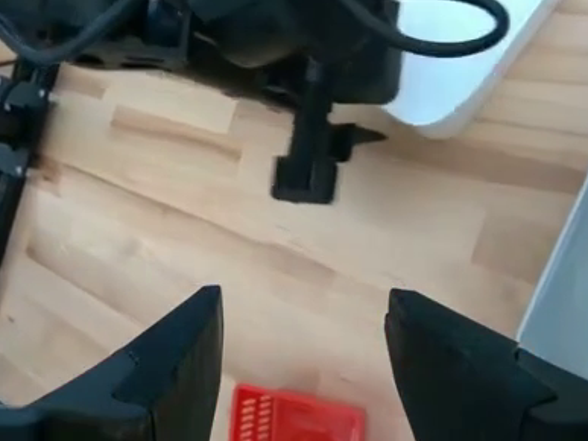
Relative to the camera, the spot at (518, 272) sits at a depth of 0.391 m.
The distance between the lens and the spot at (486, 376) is 0.070 m.
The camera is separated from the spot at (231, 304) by 0.500 m.
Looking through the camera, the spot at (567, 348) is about 0.365 m away.
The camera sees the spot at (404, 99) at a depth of 0.446 m.
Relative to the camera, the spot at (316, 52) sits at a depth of 0.242 m.
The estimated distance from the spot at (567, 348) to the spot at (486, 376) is 0.347 m.
